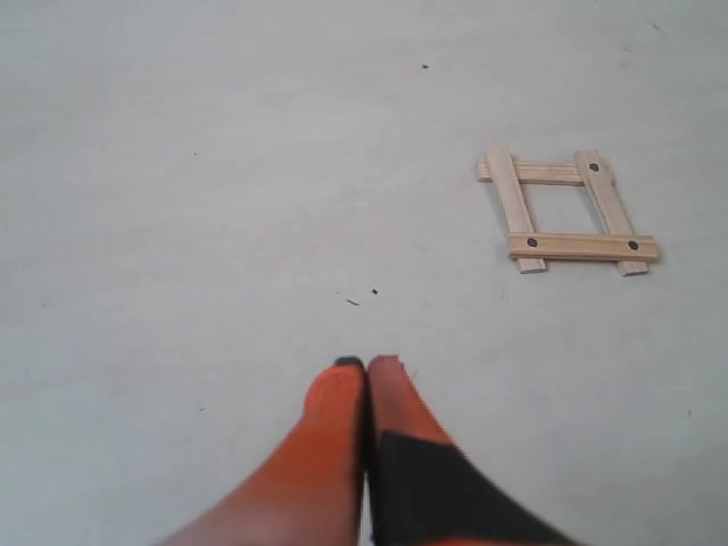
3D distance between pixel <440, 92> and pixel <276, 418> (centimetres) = 31.6
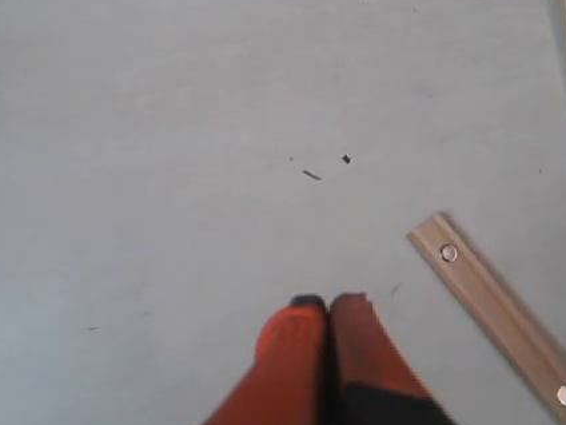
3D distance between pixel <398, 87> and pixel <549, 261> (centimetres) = 10.3
